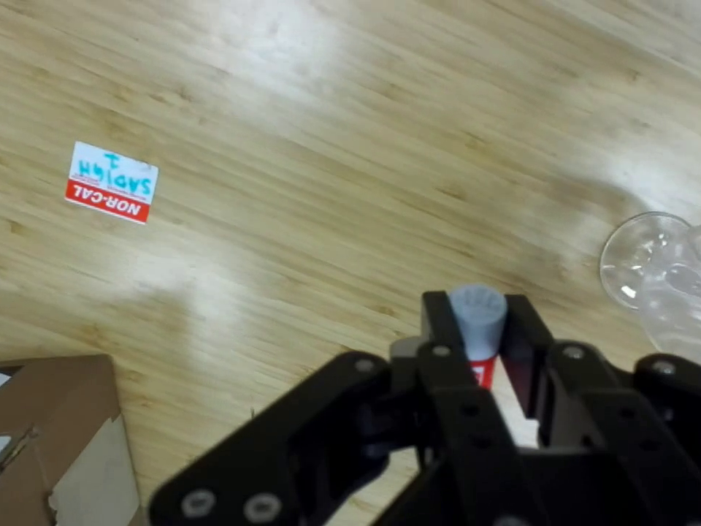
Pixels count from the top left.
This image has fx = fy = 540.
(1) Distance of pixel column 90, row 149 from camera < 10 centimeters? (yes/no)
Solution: No
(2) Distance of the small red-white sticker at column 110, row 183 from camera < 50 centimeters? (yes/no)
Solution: Yes
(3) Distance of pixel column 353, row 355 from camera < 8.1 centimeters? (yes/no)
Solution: No
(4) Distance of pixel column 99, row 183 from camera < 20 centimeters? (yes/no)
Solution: No
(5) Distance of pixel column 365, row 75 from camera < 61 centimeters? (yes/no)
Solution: Yes
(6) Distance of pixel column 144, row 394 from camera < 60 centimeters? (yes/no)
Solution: Yes
